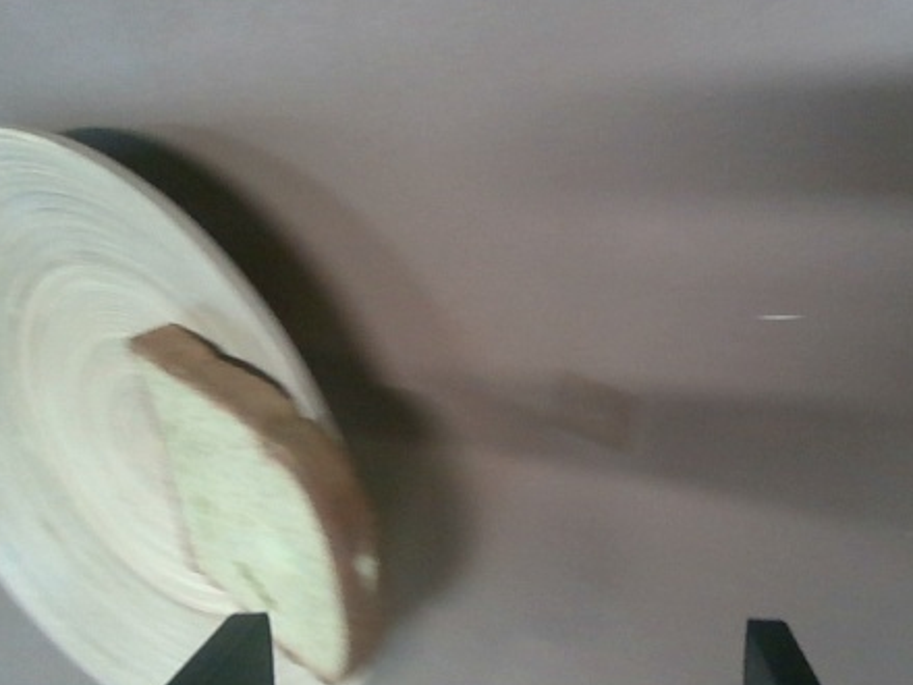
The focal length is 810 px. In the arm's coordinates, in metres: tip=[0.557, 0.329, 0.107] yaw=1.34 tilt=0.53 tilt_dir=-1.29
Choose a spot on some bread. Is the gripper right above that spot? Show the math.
Bread: pixel (277, 517)
Where the gripper would land: (690, 421)
Offset right in the picture ≈ -0.124 m
Offset up in the picture ≈ -0.035 m
Picture right, in the arm's axes = (cos(yaw), sin(yaw)) = (cos(1.34), sin(1.34)) = (0.229, 0.973)
Picture up, in the arm's axes = (-sin(yaw), cos(yaw)) = (-0.973, 0.229)
Move = offset right * picture right + offset up * picture up = -0.124 * (0.229, 0.973) + (-0.035) * (-0.973, 0.229) = (0.006, -0.129) m
Goal = tip + move = (0.557, 0.329) + (0.006, -0.129) = (0.563, 0.200) m
Length of the move = sqrt(0.006^2 + (-0.129)^2) = 0.129 m
Lined up (within 0.02 m)? 0.129 >= 0.02, so no
